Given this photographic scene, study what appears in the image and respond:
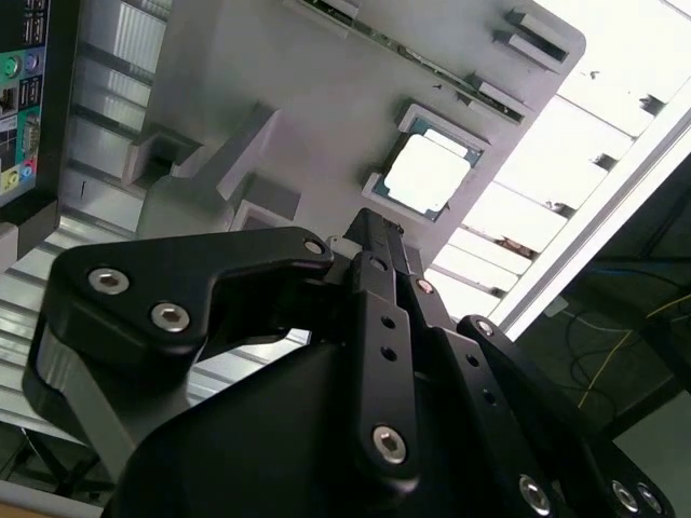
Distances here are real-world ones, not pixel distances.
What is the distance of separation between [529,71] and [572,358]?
1474mm

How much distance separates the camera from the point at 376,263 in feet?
0.410

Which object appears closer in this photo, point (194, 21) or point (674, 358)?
point (194, 21)

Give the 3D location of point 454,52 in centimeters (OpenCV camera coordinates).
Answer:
(6.3, -11.6, 24.1)

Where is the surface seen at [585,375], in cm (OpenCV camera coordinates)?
(85.9, 42.4, 150.6)

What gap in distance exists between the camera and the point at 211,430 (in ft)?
0.205

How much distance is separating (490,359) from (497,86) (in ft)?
0.636

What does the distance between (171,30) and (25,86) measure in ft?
0.282

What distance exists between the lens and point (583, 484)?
0.272ft

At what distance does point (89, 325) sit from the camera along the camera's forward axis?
0.068 m

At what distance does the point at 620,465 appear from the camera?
0.087m

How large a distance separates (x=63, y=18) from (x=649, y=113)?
0.346 metres

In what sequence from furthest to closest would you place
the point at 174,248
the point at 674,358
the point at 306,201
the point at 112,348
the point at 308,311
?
the point at 674,358, the point at 306,201, the point at 308,311, the point at 174,248, the point at 112,348

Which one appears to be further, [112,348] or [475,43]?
[475,43]

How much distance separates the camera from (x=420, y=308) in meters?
0.116

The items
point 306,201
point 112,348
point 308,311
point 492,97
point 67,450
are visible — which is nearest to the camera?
point 112,348

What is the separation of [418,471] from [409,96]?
23.2 cm

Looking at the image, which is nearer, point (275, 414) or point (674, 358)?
point (275, 414)

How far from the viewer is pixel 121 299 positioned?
71 mm

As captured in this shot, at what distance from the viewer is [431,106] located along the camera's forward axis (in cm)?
25.7

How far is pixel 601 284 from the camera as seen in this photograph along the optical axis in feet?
4.154

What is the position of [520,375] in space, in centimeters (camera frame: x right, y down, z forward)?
(4.4, 3.0, 10.5)
